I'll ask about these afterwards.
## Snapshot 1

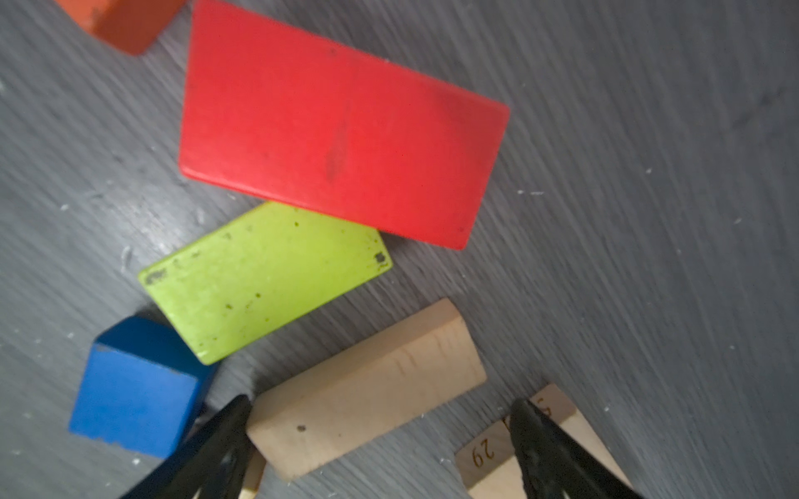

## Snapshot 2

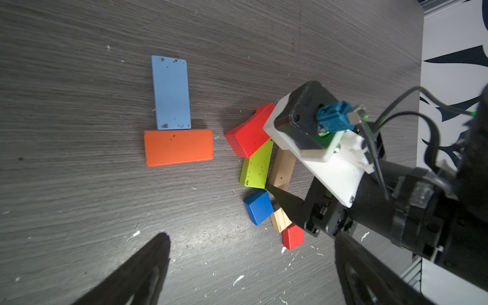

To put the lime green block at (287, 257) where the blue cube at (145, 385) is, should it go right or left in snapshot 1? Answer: left
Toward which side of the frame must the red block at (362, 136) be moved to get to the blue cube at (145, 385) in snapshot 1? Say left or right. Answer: left
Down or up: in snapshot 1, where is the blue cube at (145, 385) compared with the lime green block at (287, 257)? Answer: down
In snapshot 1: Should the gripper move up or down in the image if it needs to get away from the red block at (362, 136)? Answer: down
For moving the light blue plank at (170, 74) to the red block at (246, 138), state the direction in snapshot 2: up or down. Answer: down
